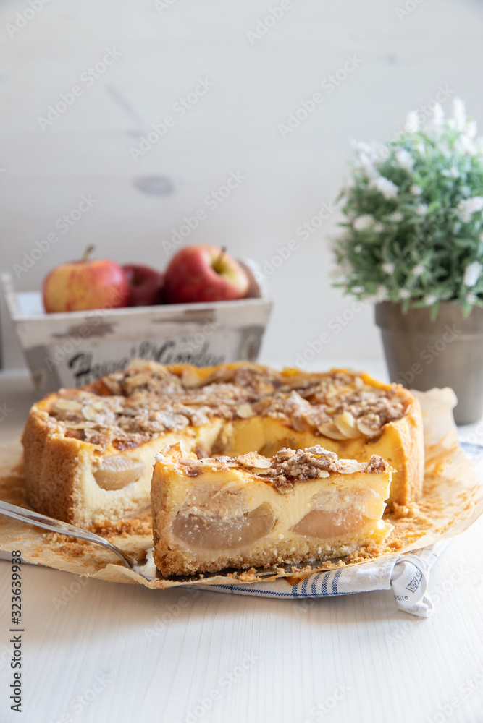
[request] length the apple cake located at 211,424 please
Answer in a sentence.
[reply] Tip to tip, the apple cake located at 211,424 measures about 0.264 m.
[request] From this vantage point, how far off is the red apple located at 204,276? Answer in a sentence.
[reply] From the lens, the red apple located at 204,276 is about 0.841 m away.
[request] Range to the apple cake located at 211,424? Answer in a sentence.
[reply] The apple cake located at 211,424 lies at roughly 0.677 m from the camera.
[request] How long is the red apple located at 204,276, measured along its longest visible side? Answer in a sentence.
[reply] The length of the red apple located at 204,276 is about 0.070 m.
